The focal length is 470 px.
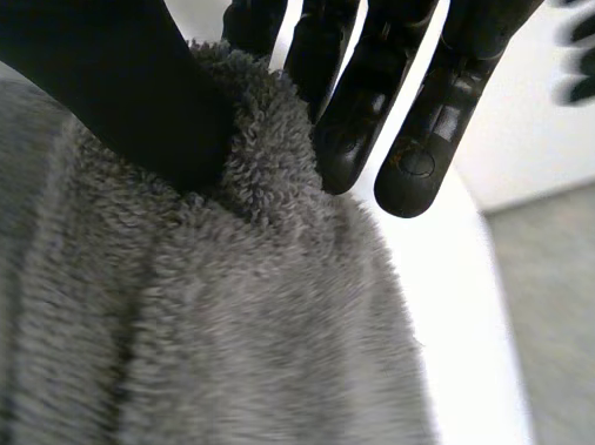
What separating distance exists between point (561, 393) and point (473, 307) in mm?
197

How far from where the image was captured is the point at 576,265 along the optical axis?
750 millimetres

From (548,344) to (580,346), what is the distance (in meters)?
0.040

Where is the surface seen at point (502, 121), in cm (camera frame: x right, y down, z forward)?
(31.2, -15.5, 72.0)

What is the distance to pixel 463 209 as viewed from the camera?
2.467ft

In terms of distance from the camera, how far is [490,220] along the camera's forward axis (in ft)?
2.889

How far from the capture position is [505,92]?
26.72 inches

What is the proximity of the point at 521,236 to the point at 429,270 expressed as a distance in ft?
1.383

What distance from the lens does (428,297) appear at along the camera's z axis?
1.517 feet

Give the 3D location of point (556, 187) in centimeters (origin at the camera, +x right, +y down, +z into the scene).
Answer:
(44.3, -6.1, 82.0)

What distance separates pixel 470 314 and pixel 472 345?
0.048 m

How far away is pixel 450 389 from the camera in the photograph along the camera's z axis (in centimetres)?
43.7

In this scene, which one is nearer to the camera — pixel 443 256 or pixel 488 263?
pixel 443 256

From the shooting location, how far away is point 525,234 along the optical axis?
831 millimetres

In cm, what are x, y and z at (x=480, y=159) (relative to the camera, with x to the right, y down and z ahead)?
(30.1, -10.6, 78.3)

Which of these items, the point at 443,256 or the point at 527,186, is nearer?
the point at 443,256

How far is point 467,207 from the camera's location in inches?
30.66

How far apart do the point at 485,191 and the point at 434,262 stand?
1.266ft

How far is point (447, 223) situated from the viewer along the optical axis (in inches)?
24.72

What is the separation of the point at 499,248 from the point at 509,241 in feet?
0.070
